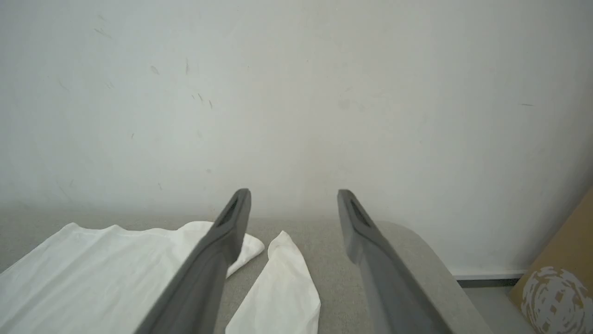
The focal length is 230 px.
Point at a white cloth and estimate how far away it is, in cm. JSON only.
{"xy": [280, 305], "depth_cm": 27.3}
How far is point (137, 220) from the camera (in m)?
0.421
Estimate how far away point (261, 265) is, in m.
0.331
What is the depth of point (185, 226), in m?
0.375
